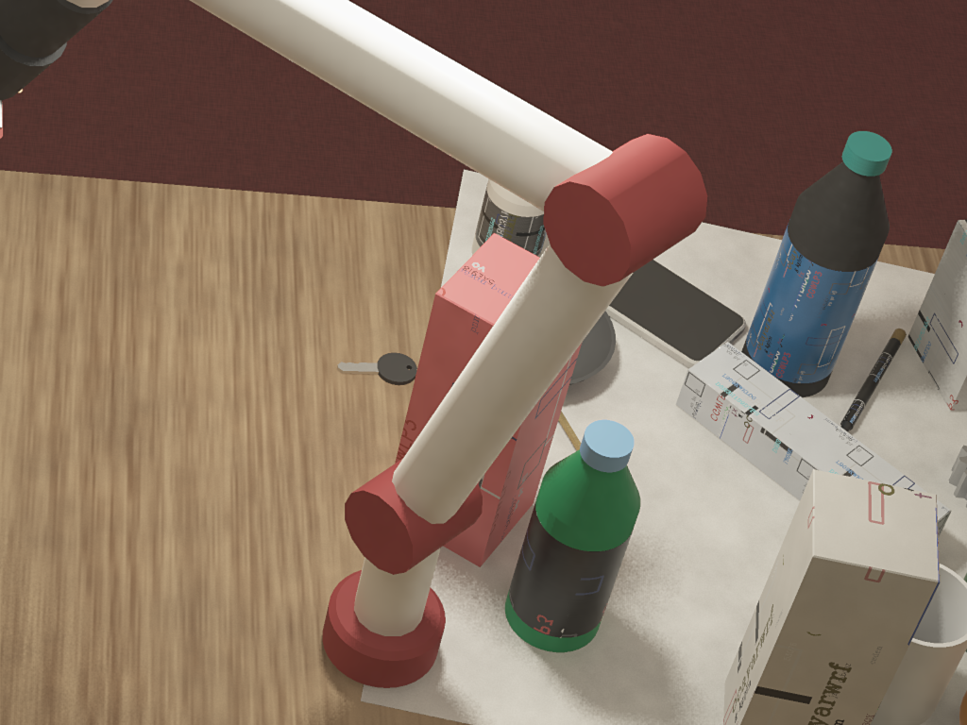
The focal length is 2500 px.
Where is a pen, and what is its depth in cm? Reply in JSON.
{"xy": [873, 379], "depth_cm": 177.5}
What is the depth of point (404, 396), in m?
1.69
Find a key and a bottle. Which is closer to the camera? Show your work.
Key: at (385, 368), depth ≈ 170.1 cm
Bottle: at (575, 542), depth ≈ 148.6 cm
Comparison: 148.6 < 170.1
Answer: bottle
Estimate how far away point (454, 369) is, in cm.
150.4
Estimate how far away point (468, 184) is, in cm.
185.6
